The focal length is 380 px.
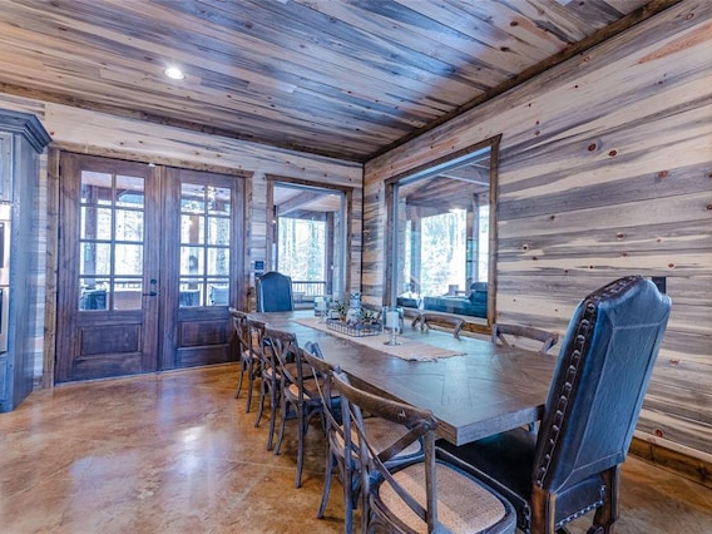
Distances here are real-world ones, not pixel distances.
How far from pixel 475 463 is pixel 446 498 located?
0.83 feet

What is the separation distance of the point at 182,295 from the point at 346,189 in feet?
8.67

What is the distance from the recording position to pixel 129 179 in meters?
4.21

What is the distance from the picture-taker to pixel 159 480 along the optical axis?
217 centimetres

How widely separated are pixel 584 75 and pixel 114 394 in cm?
485

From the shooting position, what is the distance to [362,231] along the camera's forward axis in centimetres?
564

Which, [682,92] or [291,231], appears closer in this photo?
[682,92]

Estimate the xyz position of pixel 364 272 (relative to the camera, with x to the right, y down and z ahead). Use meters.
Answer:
(0.13, 0.09, 5.63)

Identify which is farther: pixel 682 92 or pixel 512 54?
pixel 512 54

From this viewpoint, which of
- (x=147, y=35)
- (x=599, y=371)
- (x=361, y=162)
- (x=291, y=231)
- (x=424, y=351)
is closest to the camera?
(x=599, y=371)

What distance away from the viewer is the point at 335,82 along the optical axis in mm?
3447

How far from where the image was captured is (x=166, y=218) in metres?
4.34

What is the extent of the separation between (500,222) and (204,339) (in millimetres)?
3570

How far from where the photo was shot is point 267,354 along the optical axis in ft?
9.11

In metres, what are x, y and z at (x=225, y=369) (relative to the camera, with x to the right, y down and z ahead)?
(-1.56, 1.22, 4.54)

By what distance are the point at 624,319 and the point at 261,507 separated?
186cm

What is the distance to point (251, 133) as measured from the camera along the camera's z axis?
472 cm

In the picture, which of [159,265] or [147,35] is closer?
[147,35]

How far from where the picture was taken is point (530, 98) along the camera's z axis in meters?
3.18

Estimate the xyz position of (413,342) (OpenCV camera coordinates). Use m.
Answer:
(0.36, 0.48, 2.38)

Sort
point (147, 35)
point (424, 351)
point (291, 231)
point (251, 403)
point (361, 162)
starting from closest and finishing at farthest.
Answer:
point (424, 351) → point (147, 35) → point (251, 403) → point (361, 162) → point (291, 231)

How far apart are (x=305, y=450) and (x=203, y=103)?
11.3ft

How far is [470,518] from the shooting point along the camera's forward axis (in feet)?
3.77
